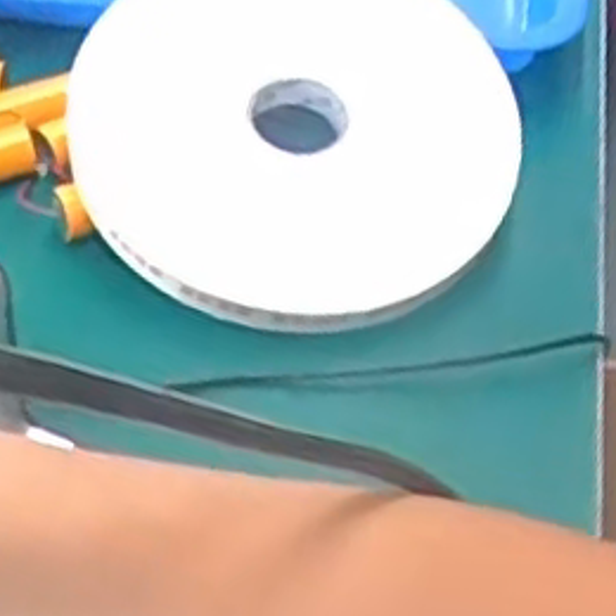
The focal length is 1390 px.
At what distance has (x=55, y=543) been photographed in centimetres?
27.2

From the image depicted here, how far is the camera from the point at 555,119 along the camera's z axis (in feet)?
2.00

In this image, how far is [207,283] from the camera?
53.3 centimetres

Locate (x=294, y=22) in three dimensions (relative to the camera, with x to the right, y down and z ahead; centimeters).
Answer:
(-0.6, -11.9, 58.6)

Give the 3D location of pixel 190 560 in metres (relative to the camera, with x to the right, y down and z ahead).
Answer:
(-0.025, 0.053, 0.289)

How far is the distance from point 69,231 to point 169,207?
0.143ft

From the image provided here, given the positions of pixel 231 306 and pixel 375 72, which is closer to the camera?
pixel 231 306

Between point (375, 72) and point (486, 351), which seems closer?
point (486, 351)

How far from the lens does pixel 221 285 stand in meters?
0.53

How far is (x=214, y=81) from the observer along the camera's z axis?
572 mm

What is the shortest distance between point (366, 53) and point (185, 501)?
32.7cm

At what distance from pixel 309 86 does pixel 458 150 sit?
6.9 cm

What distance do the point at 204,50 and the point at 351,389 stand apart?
16.0cm

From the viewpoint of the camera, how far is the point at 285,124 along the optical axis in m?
0.58

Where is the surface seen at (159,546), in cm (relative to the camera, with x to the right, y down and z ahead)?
(-3.1, 4.9, 28.6)

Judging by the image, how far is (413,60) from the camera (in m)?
0.58

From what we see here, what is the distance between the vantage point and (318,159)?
0.56 meters

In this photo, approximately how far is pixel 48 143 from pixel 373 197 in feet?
0.46

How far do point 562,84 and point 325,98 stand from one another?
0.384ft

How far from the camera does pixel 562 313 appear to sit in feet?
1.76
